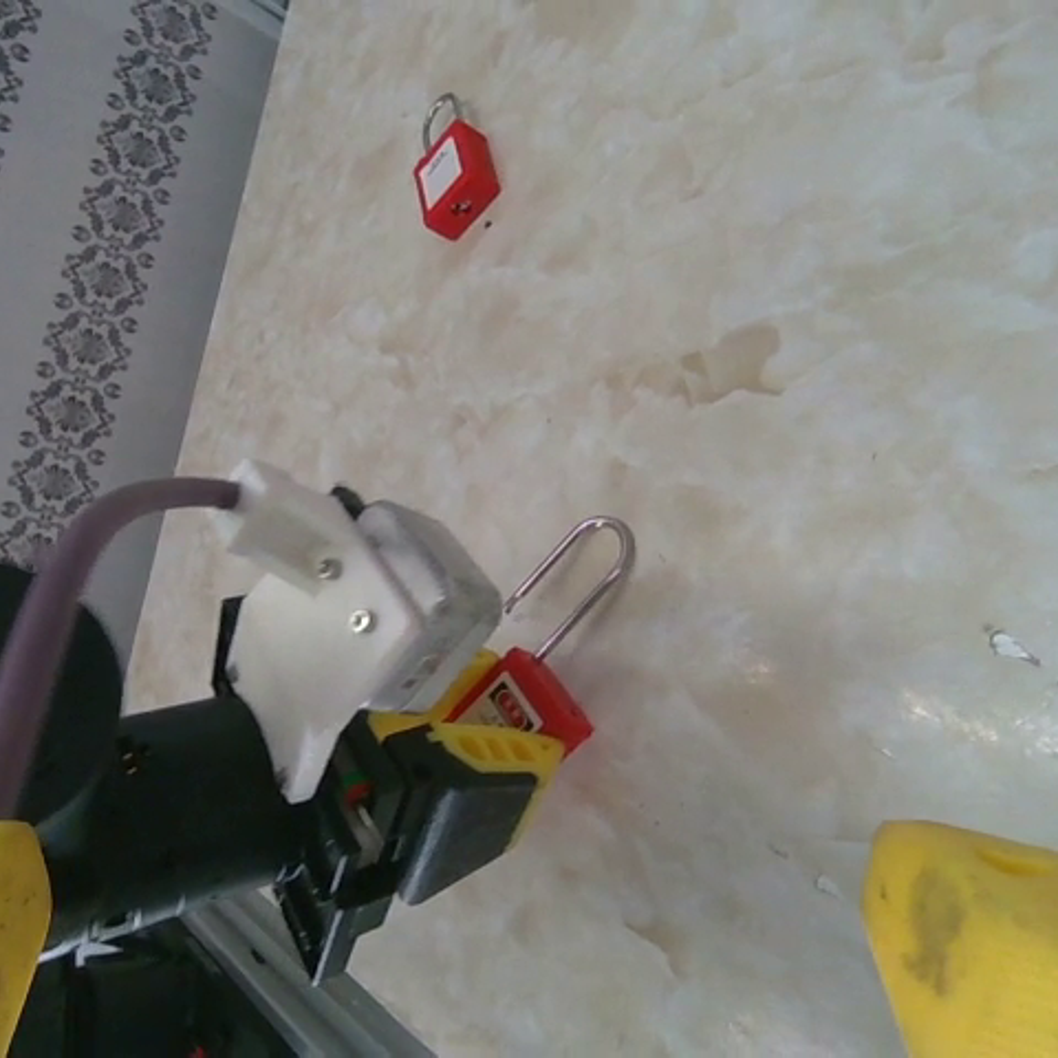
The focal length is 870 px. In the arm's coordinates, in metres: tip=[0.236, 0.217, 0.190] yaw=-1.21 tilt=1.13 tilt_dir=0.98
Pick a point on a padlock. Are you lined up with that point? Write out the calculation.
Padlock: at (457, 177)
Going straight down, the gripper lands at: (1053, 867)
Gap right in the picture ≈ -0.177 m
Gap up in the picture ≈ 0.322 m
Picture right, in the arm's axes = (cos(yaw), sin(yaw)) = (cos(-1.21), sin(-1.21)) = (0.353, -0.936)
Picture up, in the arm's axes = (-sin(yaw), cos(yaw)) = (0.936, 0.353)
Move = gap right × picture right + gap up × picture up = -0.177 × (0.353, -0.936) + 0.322 × (0.936, 0.353) = (0.239, 0.279) m
Goal = tip + move = (0.236, 0.217) + (0.239, 0.279) = (0.475, 0.496) m
Length of the move = √(0.239² + 0.279²) = 0.367 m
Lined up (within 0.02 m)? 0.367 ≥ 0.02, so no
